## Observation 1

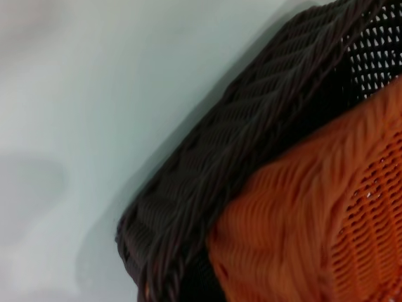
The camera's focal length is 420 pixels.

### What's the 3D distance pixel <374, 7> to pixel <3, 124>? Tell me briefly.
The Euclidean distance from pixel <374, 7> to pixel <3, 124> measures 0.212 meters.

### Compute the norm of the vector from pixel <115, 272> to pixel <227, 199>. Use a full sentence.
In the real scene, pixel <115, 272> and pixel <227, 199> are separated by 0.120 meters, point to point.

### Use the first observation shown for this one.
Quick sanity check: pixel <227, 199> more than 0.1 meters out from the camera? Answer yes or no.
Yes.

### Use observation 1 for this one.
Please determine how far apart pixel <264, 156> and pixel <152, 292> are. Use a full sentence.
The segment joining pixel <264, 156> and pixel <152, 292> has a length of 0.084 meters.

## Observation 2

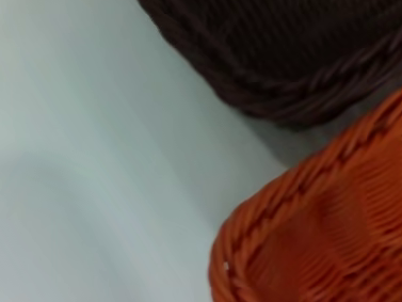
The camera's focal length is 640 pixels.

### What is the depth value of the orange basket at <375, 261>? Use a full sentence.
The picture puts the orange basket at <375, 261> at a depth of 0.305 meters.

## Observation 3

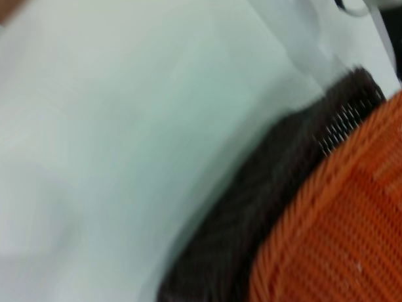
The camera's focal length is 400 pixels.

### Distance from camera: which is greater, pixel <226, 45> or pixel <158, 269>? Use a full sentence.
Between pixel <226, 45> and pixel <158, 269>, the one lying at greater depth is pixel <226, 45>.

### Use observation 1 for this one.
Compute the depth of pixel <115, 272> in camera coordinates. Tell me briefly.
Along the camera's viewing axis, pixel <115, 272> is 0.285 meters out.

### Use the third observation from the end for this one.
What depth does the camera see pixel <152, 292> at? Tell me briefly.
The camera sees pixel <152, 292> at a depth of 0.186 meters.

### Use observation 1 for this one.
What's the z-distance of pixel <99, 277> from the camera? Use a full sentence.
Seen from the camera, pixel <99, 277> lies at a depth of 0.278 meters.

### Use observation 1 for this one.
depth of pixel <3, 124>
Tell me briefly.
The range from the camera to pixel <3, 124> is 0.219 meters.

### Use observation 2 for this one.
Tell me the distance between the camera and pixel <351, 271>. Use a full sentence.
From where the picture was taken, pixel <351, 271> is about 0.303 meters away.

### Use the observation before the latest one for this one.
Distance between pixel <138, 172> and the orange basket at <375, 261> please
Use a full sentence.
Between pixel <138, 172> and the orange basket at <375, 261>, the distance is 0.129 meters.

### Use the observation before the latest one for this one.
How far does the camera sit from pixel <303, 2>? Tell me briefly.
The depth of pixel <303, 2> is 0.371 meters.

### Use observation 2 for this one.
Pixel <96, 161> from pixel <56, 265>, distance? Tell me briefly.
Pixel <96, 161> and pixel <56, 265> sit about 0.060 meters from each other.

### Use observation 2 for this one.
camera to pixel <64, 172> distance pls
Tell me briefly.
From the lens, pixel <64, 172> is about 0.352 meters away.

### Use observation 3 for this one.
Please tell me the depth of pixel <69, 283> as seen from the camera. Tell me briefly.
Pixel <69, 283> has a depth from the camera of 0.242 meters.

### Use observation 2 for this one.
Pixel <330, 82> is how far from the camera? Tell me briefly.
Pixel <330, 82> sits 0.266 meters from the camera.

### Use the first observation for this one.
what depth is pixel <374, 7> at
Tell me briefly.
From the lens, pixel <374, 7> is about 0.243 meters away.

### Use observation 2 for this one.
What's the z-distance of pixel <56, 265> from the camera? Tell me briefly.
The range from the camera to pixel <56, 265> is 0.332 meters.

